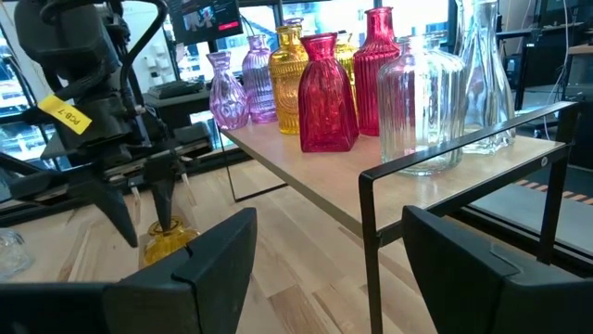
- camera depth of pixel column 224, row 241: 7.7 cm
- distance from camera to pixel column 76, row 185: 27.7 cm
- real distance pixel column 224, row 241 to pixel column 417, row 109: 17.8 cm
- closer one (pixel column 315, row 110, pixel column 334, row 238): Pixel column 315, row 110
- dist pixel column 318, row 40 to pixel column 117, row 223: 26.1 cm
